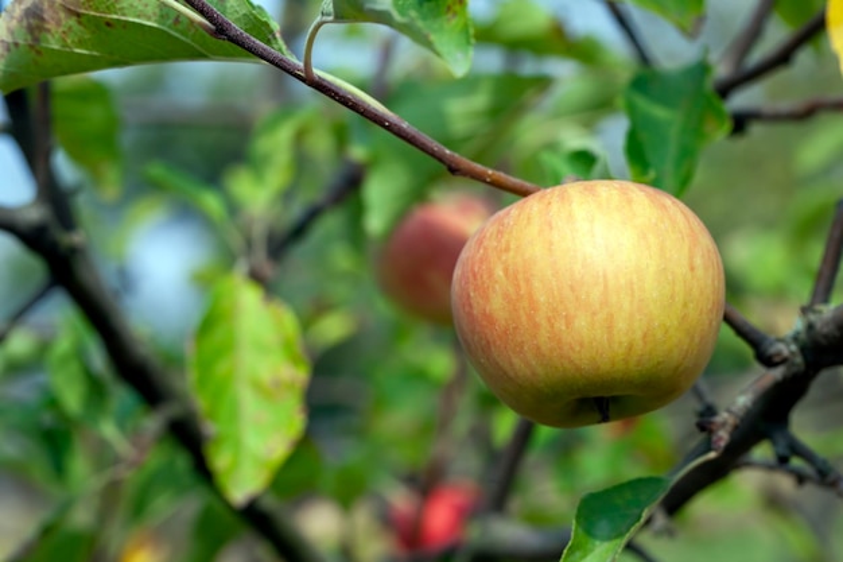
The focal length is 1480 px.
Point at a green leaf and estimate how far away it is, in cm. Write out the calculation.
Pixel: (249, 386)
Edges: (244, 278), (249, 499)
Apparent size = sqrt((249 - 244)^2 + (499 - 278)^2) = 221 px
Real size ≈ 7.7 cm
Depth = focal length * real size / apparent size = 1480 * 7.7 / 221 = 51.6 cm
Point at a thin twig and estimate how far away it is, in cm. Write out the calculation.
Pixel: (772, 57)
Edges: (718, 93), (824, 20)
Apparent size = sqrt((824 - 718)^2 + (93 - 20)^2) = 129 px
Real size ≈ 4.5 cm
Depth = focal length * real size / apparent size = 1480 * 4.5 / 129 = 51.6 cm
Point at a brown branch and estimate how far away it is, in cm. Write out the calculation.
Pixel: (764, 402)
Edges: (667, 512), (842, 305)
Apparent size = sqrt((842 - 667)^2 + (512 - 305)^2) = 271 px
Real size ≈ 7.0 cm
Depth = focal length * real size / apparent size = 1480 * 7.0 / 271 = 38.2 cm
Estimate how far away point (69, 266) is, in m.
0.489
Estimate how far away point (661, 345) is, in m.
0.347
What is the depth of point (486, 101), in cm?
54.3
